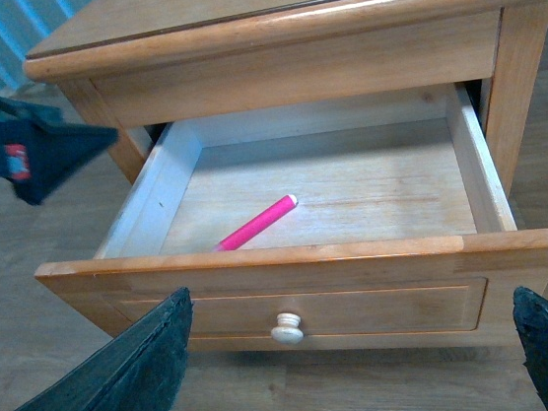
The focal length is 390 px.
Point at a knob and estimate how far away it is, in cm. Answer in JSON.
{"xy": [287, 333], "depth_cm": 29.4}
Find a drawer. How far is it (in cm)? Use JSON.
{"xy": [401, 249], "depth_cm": 24.4}
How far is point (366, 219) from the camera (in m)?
0.410
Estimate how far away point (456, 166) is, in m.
0.433
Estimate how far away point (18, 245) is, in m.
0.982
